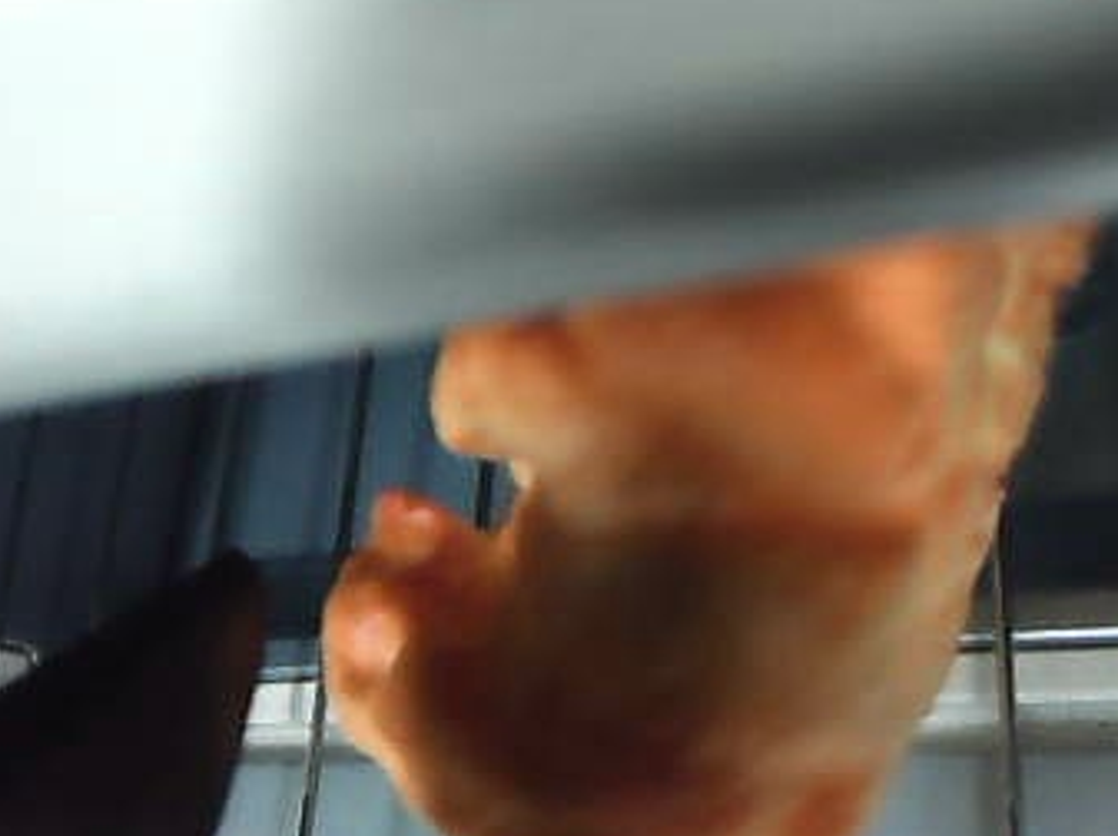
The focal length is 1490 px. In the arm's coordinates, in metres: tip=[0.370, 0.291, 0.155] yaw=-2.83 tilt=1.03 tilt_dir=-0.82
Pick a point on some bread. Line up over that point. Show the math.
Bread: pixel (704, 575)
Where the gripper would land: (712, 596)
Error right in the image ≈ -0.003 m
Error up in the image ≈ 0.004 m
Image right, in the arm's axes = (cos(yaw), sin(yaw)) = (cos(-2.83), sin(-2.83)) = (-0.952, -0.307)
Image up, in the arm's axes = (-sin(yaw), cos(yaw)) = (0.307, -0.952)
Move = error right × image right + error up × image up = -0.003 × (-0.952, -0.307) + 0.004 × (0.307, -0.952) = (0.004, -0.003) m
Goal = tip + move = (0.370, 0.291) + (0.004, -0.003) = (0.374, 0.288) m
Length of the move = √(0.004² + (-0.003)²) = 0.005 m
Already lined up (within 0.02 m)? 0.005 < 0.02, so yes
